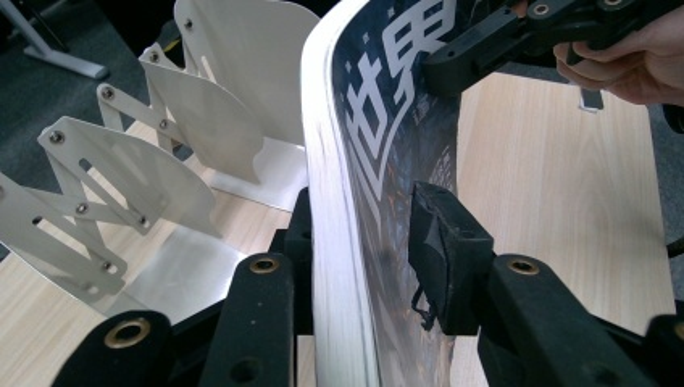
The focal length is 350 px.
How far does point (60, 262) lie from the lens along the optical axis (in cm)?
25.9

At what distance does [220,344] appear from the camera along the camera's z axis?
54 millimetres

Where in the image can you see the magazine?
[379, 136]

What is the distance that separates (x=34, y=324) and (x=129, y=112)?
217mm

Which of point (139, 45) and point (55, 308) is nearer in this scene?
point (55, 308)

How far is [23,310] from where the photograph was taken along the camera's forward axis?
324mm

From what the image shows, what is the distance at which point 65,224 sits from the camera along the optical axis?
257 mm

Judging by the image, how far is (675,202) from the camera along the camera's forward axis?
108.1cm

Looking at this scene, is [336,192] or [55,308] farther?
[55,308]

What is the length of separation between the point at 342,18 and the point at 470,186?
0.30m

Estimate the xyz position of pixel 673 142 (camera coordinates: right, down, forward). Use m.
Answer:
(1.146, -0.176, 1.202)

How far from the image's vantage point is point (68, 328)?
0.31 metres

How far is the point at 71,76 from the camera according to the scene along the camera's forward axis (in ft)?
5.28

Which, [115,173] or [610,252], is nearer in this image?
[115,173]

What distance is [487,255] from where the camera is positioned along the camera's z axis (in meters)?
0.07

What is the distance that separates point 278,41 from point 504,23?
20.6 centimetres

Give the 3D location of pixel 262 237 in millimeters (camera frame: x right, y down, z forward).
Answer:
(-80, 44, 351)

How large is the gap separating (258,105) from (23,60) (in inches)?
81.13
